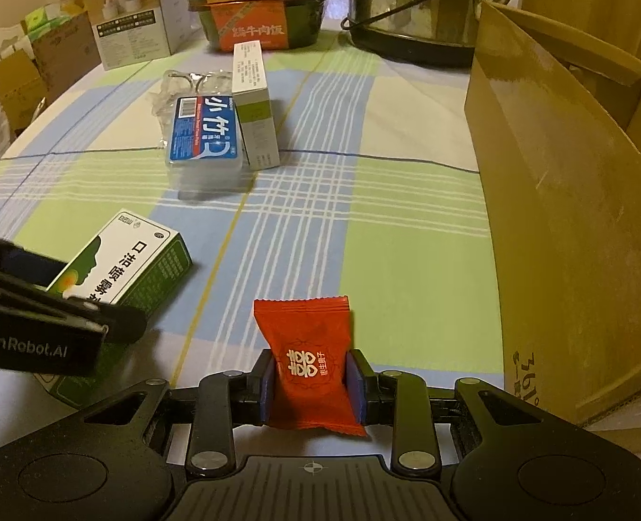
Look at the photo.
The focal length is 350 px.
Q1. How much farther off is the spot at pixel x=151, y=357 than the spot at pixel x=485, y=436?
A1. approximately 11.0 cm

Q2. How much farther off is the spot at pixel x=430, y=75 than the spot at pixel x=519, y=152?
A2. approximately 21.6 cm

Q3. How much farther off is the spot at pixel x=25, y=377 than the spot at pixel x=564, y=327?
A3. approximately 4.7 cm

